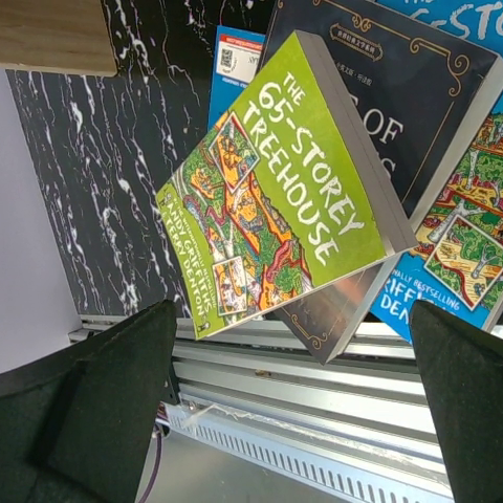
Question: Of the two ends of the x-interval covering the blue book at <479, 235> and the lime book at <282, 204>, which, left or right, is set by the blue book at <479, 235>?
Answer: Right.

Question: Listing them left to right as the camera sees them, which should I name first, the dark book at <423, 86> or the lime book at <282, 204>?
Answer: The lime book.

Question: In a y-up frame laid over the photo, is the y component of the offset vector from the lime book at <282, 204> toward the dark book at <423, 86> negative or positive?
Answer: Positive.

Question: Zoomed in at the top of this image and scrolling down, which of the lime book at <282, 204> or the dark book at <423, 86> comes into view first?
Answer: The dark book.

